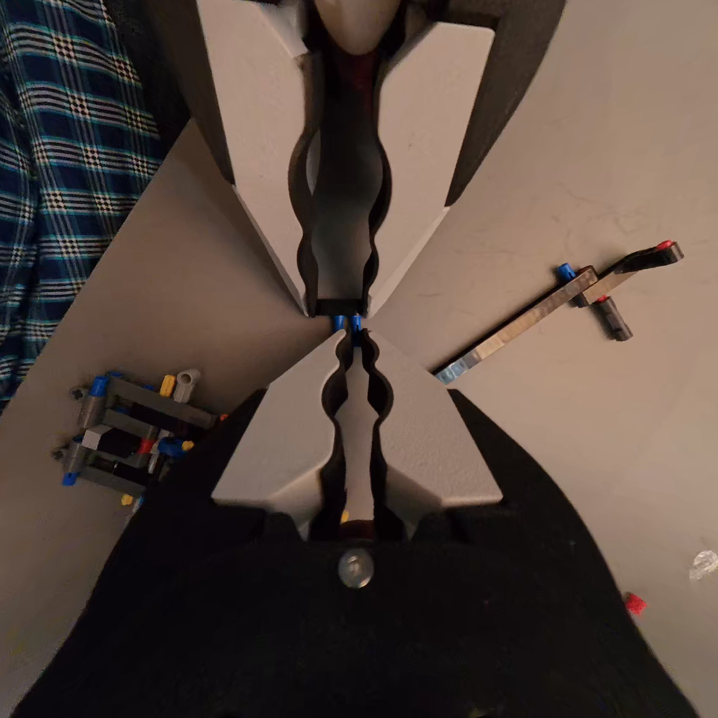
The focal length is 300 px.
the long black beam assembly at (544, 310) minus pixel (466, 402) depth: 6 centimeters
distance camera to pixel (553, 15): 7 centimeters
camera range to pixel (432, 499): 6 centimeters
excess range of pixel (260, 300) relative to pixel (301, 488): 9 centimeters
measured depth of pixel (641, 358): 16 centimeters
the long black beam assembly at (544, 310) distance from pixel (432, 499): 13 centimeters
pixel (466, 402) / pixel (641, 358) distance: 14 centimeters
